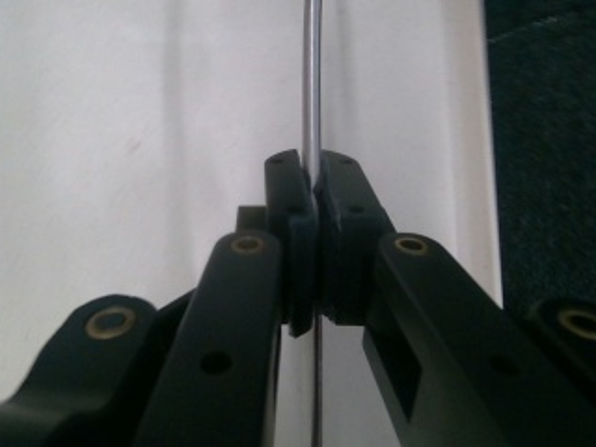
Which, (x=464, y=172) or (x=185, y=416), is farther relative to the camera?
(x=464, y=172)

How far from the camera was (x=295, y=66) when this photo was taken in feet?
0.520

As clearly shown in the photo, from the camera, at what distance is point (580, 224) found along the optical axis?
182 mm

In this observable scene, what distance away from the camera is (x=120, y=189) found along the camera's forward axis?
14.4 centimetres

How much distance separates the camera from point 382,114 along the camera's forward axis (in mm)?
163

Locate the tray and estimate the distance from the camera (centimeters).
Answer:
(116, 140), 14.5 centimeters

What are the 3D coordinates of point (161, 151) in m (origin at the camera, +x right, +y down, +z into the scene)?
(-0.051, -0.027, 0.147)

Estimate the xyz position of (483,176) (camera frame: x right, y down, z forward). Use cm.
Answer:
(7.2, -1.8, 16.0)

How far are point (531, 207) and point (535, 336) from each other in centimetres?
14.5

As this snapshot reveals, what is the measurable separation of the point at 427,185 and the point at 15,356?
6.44 inches

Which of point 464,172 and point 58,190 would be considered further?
point 464,172

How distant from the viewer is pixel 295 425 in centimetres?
14.7

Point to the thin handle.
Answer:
(310, 84)

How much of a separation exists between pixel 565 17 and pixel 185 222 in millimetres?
176

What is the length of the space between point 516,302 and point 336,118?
134 millimetres

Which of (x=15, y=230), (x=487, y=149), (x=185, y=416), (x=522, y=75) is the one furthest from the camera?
(x=522, y=75)

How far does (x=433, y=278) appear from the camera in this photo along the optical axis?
73 millimetres

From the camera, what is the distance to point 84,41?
0.145 metres

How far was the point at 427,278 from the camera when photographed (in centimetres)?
7.3
